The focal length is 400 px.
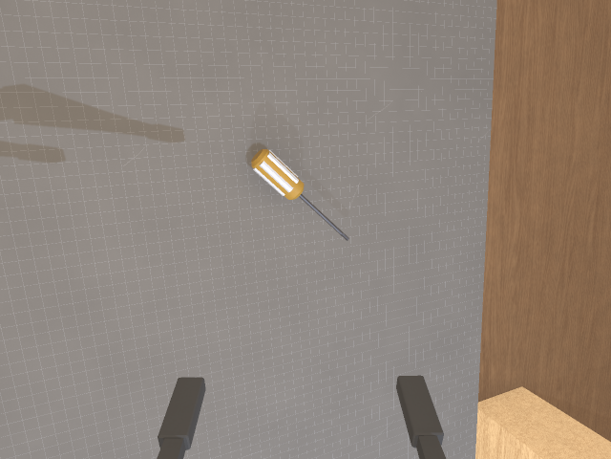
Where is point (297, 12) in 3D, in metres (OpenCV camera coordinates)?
(-0.007, -0.184, 0.345)

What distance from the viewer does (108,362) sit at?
0.340m

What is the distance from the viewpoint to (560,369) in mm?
1747

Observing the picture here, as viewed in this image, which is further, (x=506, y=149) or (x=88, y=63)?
(x=506, y=149)

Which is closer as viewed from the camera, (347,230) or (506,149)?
(347,230)

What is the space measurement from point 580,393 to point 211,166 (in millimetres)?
2151

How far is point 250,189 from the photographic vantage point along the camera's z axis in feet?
1.174

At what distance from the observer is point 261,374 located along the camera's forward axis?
0.396 m

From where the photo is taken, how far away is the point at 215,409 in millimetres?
384

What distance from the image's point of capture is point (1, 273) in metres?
0.300

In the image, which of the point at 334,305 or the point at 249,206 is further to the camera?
the point at 334,305

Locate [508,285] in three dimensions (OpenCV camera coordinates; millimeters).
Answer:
(768, 211, 1531)

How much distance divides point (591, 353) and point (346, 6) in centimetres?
205.0

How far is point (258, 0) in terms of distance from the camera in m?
0.331

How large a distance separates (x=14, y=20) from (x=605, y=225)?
79.46 inches

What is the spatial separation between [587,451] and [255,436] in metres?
1.424

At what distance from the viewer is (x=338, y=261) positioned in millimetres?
405
